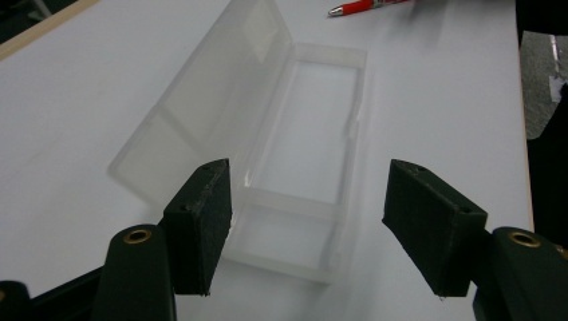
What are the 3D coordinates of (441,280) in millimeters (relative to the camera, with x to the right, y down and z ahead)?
(41, 31, 76)

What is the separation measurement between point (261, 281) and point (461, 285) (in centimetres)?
12.3

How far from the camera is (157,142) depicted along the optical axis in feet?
0.473

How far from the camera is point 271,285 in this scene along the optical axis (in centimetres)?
17.4

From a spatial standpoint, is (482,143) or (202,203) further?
(482,143)

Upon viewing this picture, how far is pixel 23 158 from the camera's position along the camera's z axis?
23.9cm

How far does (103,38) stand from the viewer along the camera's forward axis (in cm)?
34.6

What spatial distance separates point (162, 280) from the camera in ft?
0.179

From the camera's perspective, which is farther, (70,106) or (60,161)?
(70,106)

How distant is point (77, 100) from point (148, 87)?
0.068m

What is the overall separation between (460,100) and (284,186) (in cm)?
18.0

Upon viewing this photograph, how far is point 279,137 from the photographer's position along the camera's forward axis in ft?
0.796

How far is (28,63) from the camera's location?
0.320m

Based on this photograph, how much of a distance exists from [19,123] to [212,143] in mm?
214

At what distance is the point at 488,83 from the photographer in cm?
27.2

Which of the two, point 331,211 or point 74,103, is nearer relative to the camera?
point 331,211

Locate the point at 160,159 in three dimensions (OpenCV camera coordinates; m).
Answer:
(-0.062, 0.000, 0.144)
